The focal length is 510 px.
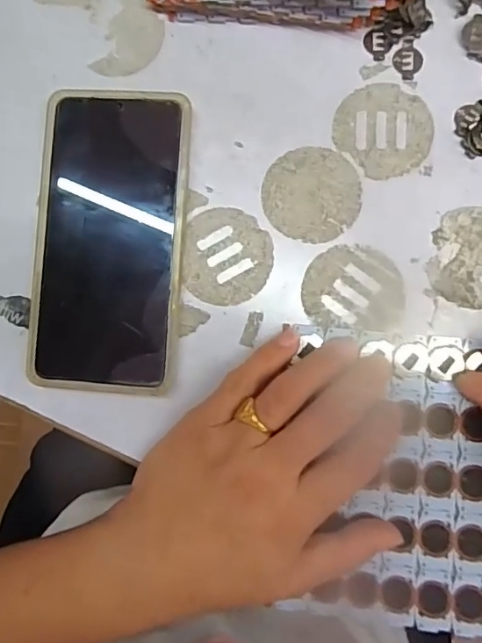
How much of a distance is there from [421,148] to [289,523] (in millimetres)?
209

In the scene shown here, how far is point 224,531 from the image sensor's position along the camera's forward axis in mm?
246

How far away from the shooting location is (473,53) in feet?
0.934

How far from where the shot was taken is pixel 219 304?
11.33 inches

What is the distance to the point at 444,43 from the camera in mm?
286

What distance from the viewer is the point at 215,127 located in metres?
0.285

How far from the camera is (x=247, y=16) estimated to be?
10.86 inches

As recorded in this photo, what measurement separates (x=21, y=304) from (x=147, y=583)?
16.1cm

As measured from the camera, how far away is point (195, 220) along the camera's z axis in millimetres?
285

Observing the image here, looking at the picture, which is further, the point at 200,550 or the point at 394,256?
the point at 394,256

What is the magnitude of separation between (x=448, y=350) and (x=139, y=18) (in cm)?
25.7

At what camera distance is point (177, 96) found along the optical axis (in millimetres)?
272

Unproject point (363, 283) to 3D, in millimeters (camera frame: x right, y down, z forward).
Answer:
(66, -23, 288)

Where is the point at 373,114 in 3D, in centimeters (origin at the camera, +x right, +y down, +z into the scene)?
(7.4, -11.8, 28.7)

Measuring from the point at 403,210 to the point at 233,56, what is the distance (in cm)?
13.1

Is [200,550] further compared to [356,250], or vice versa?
[356,250]

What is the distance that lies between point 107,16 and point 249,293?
0.608 ft

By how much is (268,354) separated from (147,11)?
0.694ft

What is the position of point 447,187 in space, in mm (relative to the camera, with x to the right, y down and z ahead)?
(112, -76, 288)

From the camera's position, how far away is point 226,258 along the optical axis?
0.942ft
